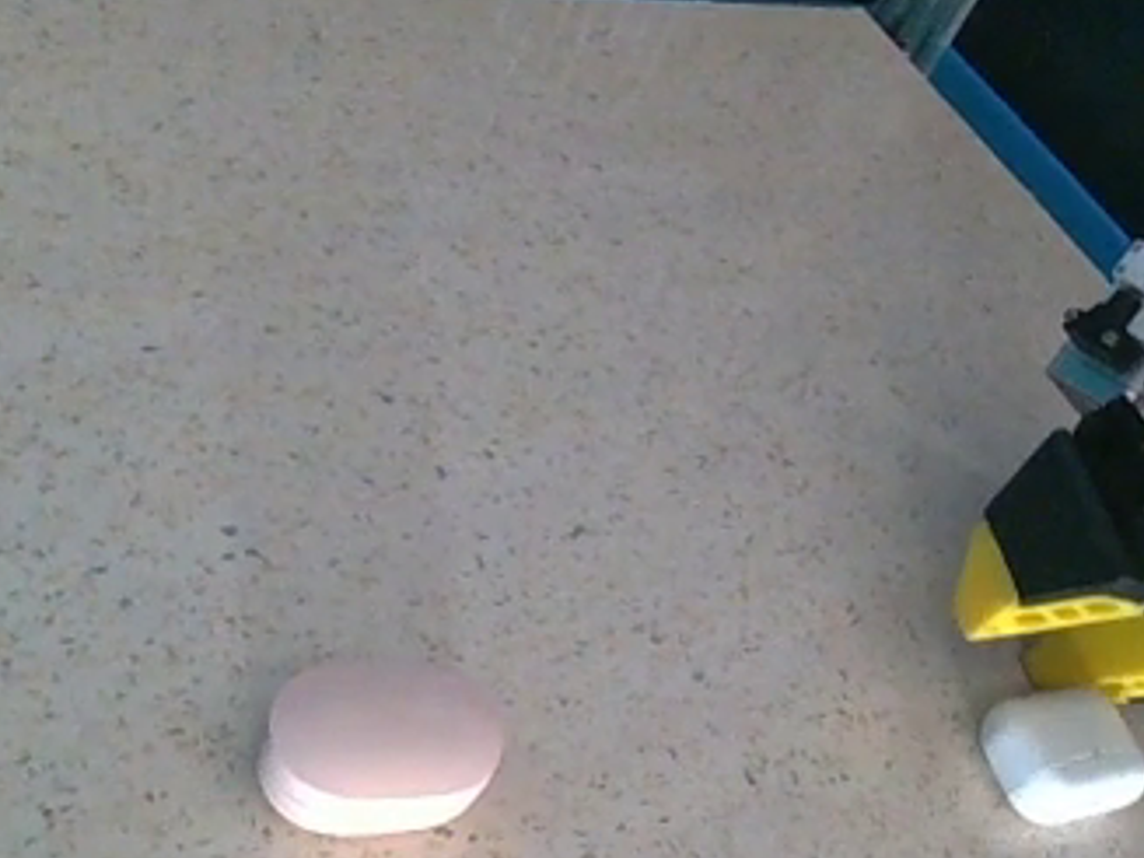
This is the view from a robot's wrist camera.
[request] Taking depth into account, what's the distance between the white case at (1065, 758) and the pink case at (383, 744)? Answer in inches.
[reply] Straight line: 8.9 in.
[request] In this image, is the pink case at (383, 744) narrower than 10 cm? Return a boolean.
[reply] True
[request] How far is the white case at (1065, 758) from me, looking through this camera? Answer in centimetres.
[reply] Depth: 44.3 cm.
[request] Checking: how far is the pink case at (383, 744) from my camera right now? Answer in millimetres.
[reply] About 332 mm from the camera.
